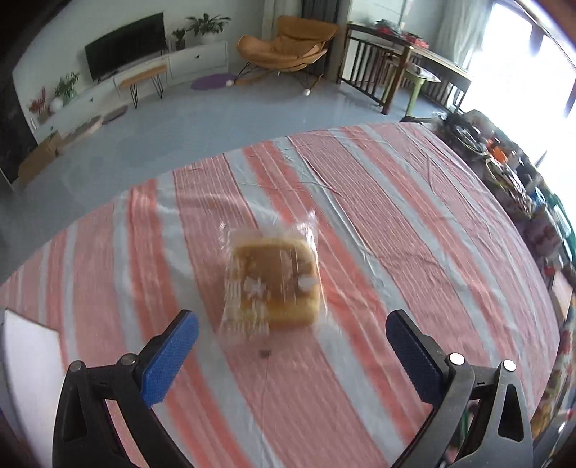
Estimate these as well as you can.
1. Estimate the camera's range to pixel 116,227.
9.3 inches.
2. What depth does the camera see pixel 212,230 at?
9.7 inches.
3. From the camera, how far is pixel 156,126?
50.0 inches.
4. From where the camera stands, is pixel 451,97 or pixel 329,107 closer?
Pixel 329,107.
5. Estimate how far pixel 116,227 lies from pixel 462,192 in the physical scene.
23.4 inches.
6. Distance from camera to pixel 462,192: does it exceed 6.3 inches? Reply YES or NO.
YES.
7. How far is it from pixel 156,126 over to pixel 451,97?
123.9 inches.
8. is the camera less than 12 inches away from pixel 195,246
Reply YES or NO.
YES.
